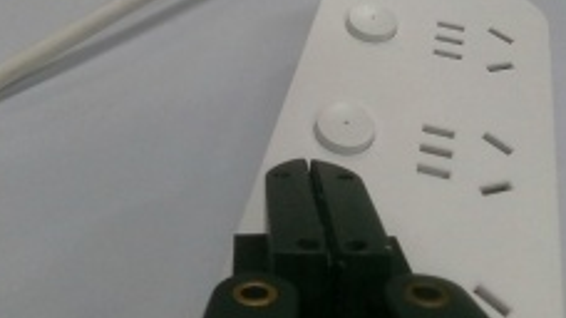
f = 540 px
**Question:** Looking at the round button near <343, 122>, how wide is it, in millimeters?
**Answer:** 14

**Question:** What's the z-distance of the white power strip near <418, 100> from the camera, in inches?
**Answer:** 5.4

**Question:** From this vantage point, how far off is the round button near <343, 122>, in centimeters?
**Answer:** 13.0

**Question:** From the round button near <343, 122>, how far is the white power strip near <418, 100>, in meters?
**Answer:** 0.023

